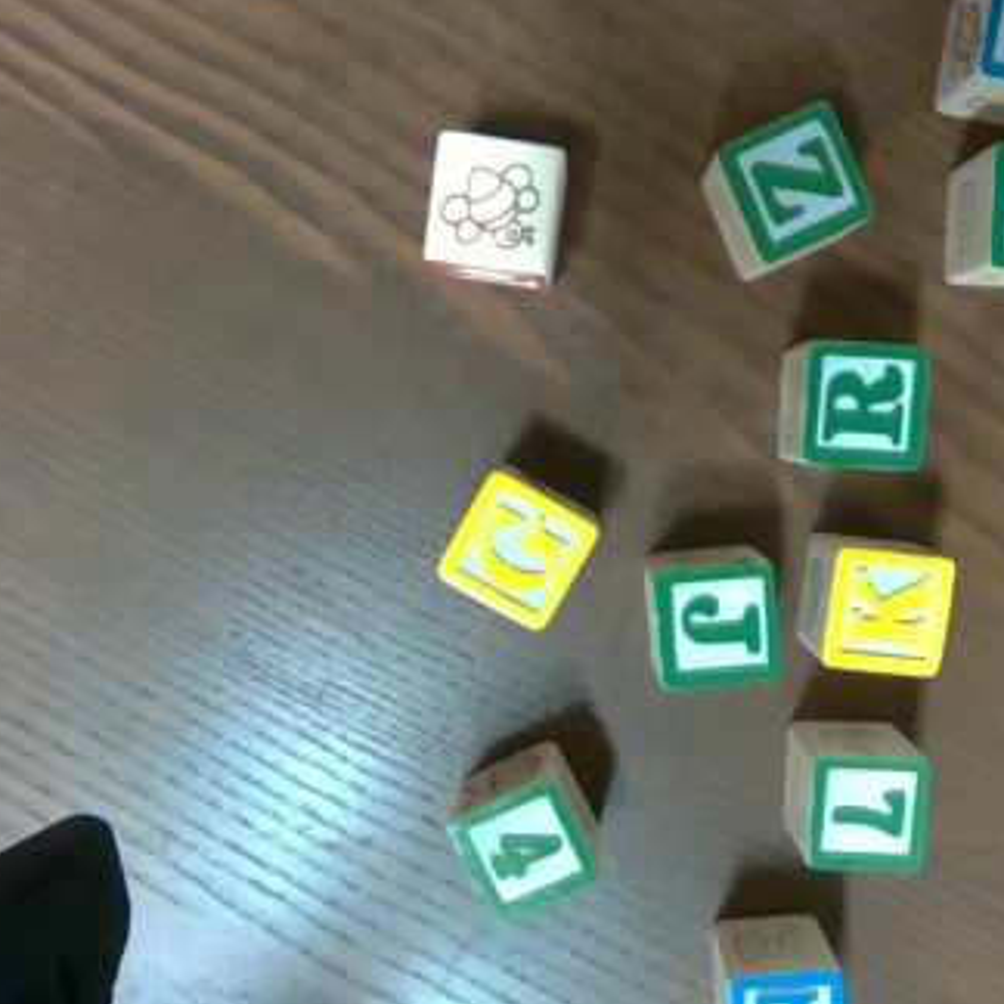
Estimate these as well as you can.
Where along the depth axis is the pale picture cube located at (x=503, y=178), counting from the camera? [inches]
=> roughly 9.3 in
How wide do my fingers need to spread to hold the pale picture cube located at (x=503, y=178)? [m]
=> roughly 0.031 m
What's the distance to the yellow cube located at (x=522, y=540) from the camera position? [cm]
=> roughly 24.6 cm
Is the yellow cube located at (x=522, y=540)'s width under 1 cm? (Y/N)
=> N
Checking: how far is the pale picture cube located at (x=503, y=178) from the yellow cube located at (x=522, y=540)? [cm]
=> roughly 8.6 cm
